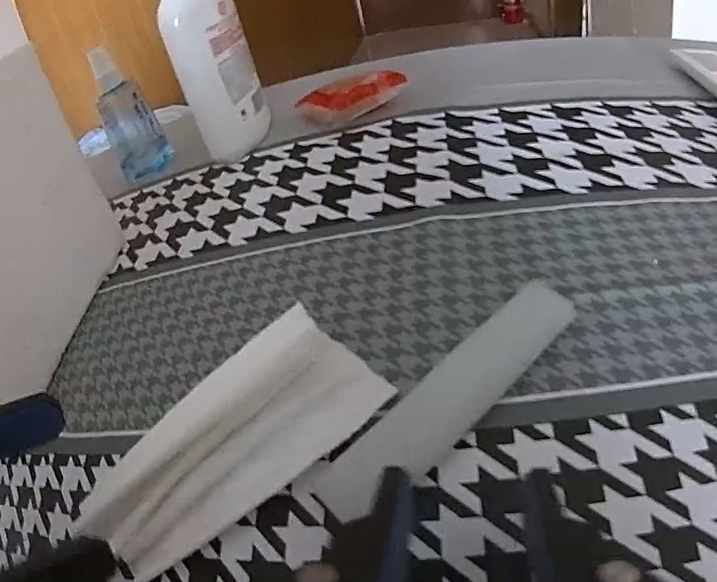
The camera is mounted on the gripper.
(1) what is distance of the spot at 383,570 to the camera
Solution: 7.9 cm
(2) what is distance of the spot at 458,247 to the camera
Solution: 21.2 cm
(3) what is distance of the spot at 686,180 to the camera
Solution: 21.0 cm
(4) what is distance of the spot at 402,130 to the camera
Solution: 31.4 cm
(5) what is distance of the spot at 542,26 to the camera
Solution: 254.0 cm
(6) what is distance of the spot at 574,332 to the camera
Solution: 16.3 cm
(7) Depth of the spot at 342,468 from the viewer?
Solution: 14.8 cm
